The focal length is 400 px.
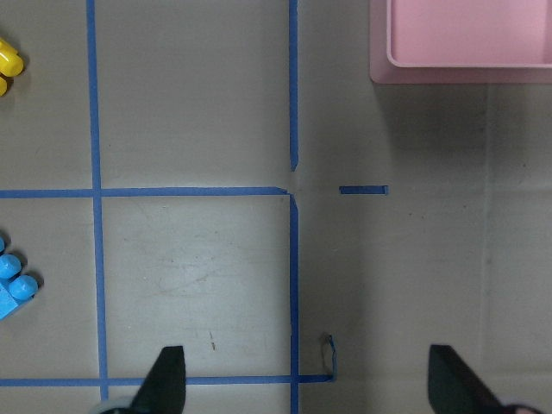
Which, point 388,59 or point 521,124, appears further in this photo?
point 521,124

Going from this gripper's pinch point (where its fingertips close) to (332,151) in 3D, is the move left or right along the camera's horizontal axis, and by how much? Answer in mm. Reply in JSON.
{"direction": "right", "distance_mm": 54}

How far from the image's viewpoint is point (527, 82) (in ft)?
1.55

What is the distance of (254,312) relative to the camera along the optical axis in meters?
0.50

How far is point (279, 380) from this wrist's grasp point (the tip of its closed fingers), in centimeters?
38.1

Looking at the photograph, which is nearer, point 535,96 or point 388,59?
point 388,59

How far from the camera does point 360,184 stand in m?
0.49

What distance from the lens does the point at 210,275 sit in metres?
0.49

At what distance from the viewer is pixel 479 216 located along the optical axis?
19.62 inches

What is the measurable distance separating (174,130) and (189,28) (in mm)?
121

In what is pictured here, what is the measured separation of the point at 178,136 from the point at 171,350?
380 millimetres

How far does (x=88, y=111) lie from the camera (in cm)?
47.8

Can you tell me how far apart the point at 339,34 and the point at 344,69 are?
4.2 centimetres

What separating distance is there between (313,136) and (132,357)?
35.5 cm

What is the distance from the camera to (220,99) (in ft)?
1.58

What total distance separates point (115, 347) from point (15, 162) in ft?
0.84

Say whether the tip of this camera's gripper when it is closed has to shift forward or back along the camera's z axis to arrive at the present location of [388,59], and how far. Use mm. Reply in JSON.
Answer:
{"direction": "forward", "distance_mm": 230}

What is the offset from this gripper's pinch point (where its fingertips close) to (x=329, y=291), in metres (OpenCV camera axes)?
(0.052, 0.047, 0.340)

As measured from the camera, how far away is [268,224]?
49.3cm

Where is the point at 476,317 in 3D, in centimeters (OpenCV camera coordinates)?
(25.2, 13.9, 50.7)

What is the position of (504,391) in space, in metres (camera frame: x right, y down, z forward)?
(0.292, 0.236, 0.515)

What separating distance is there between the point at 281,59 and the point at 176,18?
0.13 m

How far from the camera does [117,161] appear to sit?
1.586 feet

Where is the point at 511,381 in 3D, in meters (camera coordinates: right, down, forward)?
(0.301, 0.224, 0.514)
